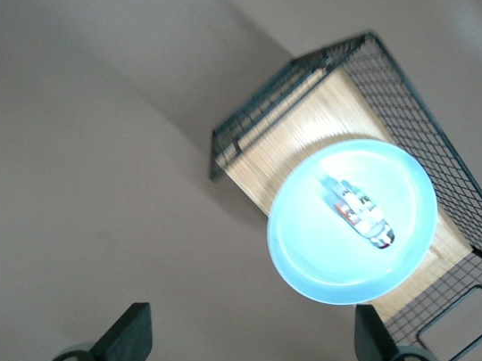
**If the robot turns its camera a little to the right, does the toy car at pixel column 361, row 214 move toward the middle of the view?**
yes

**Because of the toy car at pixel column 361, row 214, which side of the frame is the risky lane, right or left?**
right

